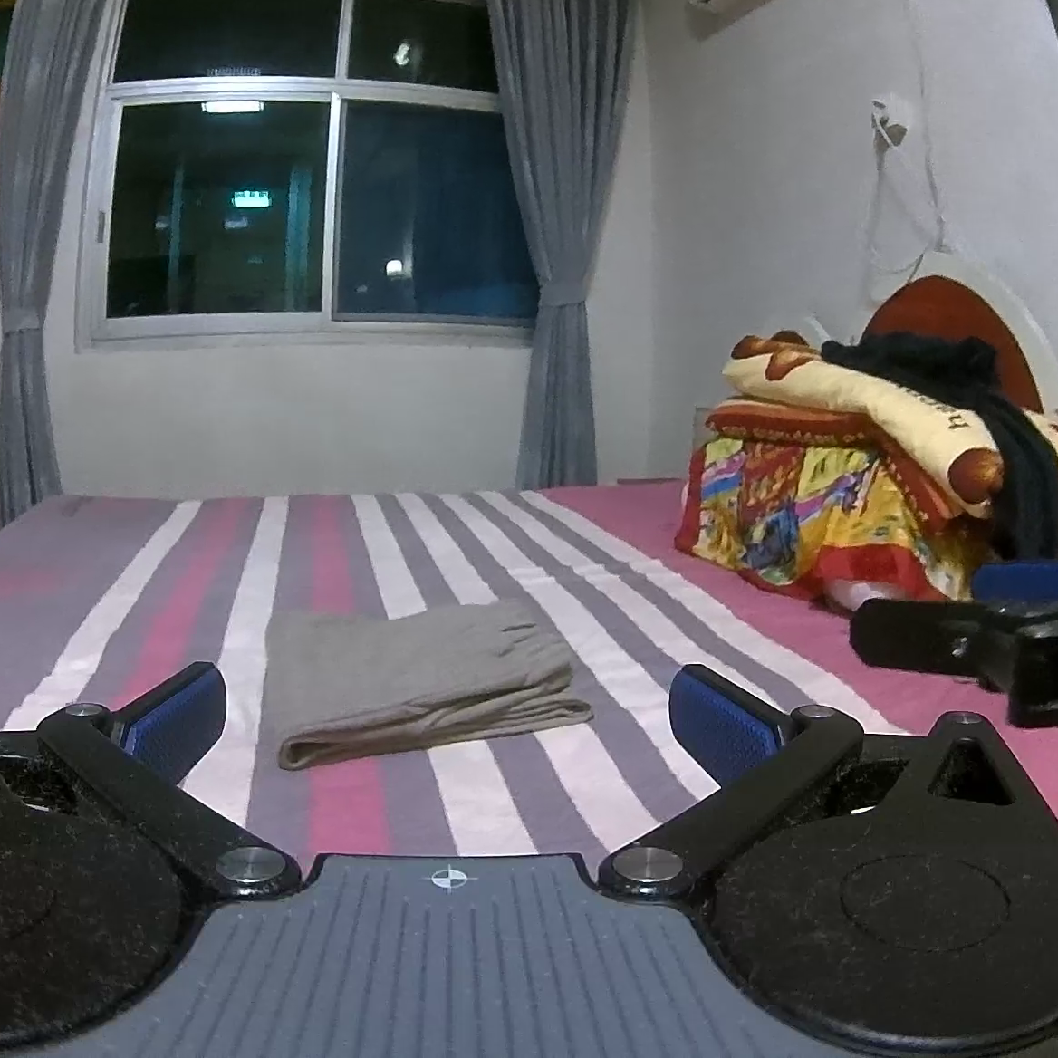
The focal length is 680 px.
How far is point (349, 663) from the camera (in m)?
0.664
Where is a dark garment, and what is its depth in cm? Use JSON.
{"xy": [950, 372], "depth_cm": 79.1}
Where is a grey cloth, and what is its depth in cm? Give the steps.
Location: (351, 687)
Opposite edges: (264, 695), (569, 646)
Size in the image = √((569 − 264)² + (695 − 646)²) = 309 px
Actual size ≈ 30.0 cm
Distance = focal length × actual size ÷ size in the image = 680 × 30.0 ÷ 309 = 66.0 cm
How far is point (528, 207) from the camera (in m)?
2.192
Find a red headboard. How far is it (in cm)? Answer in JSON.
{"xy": [940, 307], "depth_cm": 103.7}
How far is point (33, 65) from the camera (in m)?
1.550
